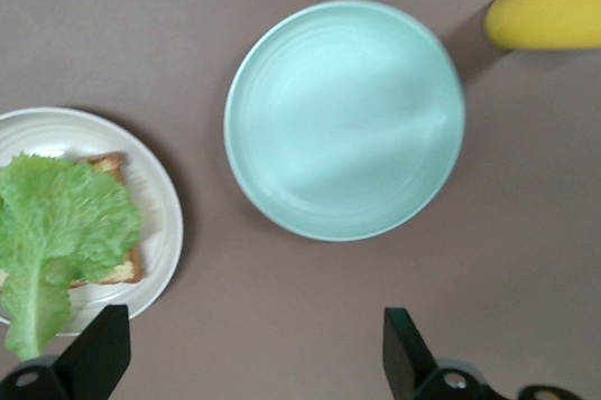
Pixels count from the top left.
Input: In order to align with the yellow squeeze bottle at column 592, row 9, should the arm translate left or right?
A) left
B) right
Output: B
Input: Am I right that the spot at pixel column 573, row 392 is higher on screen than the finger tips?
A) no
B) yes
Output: A
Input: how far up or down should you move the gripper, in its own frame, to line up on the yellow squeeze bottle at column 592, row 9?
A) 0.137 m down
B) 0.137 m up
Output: B
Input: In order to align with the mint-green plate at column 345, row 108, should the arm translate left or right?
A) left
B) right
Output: B
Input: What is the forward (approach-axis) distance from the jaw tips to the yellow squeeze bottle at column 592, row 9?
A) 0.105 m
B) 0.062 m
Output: A
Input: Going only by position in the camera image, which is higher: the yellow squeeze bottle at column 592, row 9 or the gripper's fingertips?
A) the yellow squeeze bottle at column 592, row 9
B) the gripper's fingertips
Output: A
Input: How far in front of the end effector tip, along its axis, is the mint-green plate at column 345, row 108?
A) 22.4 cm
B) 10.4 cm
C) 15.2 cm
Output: A
